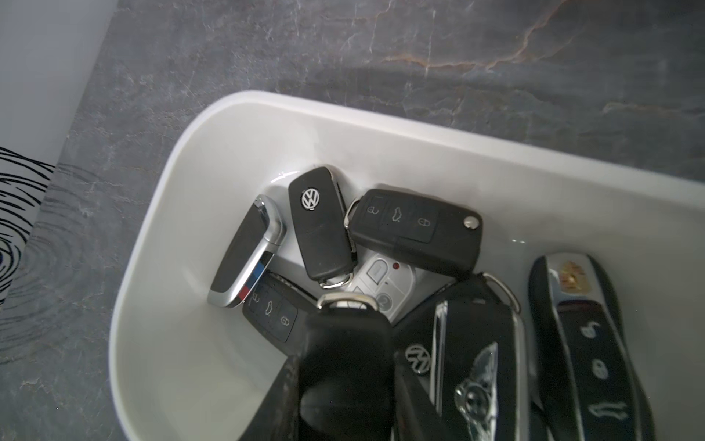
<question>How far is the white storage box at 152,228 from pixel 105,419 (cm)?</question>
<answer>about 21.6 centimetres</answer>
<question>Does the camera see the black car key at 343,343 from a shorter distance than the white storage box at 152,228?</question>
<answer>yes</answer>
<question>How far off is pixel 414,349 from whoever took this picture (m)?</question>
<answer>about 0.119 metres</answer>
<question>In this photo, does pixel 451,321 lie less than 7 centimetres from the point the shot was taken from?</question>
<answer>no</answer>
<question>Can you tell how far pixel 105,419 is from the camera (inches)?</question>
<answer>about 8.8 inches</answer>
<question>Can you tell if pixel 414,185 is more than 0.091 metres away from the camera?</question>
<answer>yes</answer>
